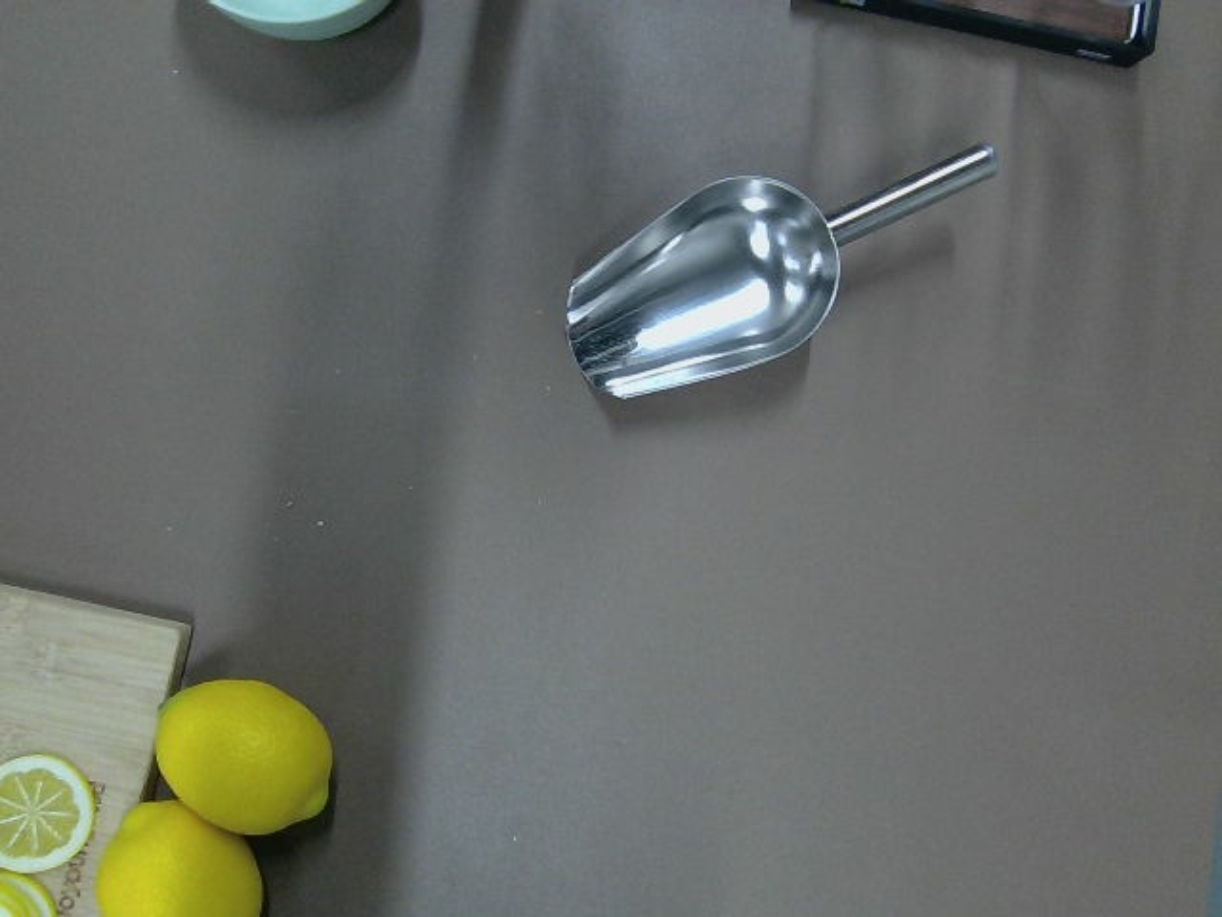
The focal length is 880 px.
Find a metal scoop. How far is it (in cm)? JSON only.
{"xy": [722, 285], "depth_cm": 47.9}
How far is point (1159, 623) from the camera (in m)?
0.51
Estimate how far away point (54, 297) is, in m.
0.48
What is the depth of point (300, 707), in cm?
44.5
